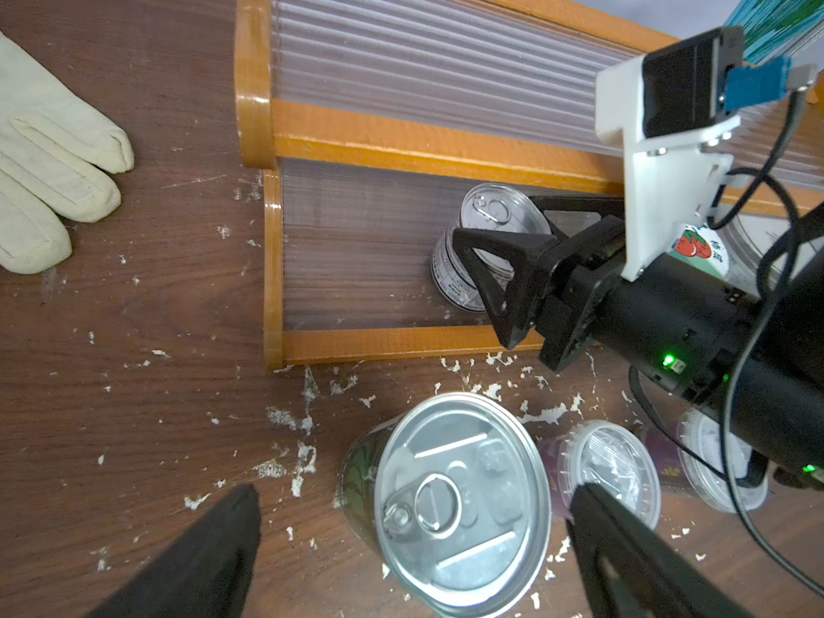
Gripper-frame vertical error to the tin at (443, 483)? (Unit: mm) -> down by 32
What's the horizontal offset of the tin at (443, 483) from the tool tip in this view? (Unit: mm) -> right by 12
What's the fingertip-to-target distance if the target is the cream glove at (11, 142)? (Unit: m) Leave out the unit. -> 0.333
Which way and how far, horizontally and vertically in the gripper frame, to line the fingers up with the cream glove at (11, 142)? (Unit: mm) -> left by 265, then up by 74
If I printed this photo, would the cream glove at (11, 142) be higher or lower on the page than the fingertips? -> higher
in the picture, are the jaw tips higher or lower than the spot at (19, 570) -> higher
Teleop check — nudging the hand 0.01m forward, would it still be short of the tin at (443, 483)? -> yes
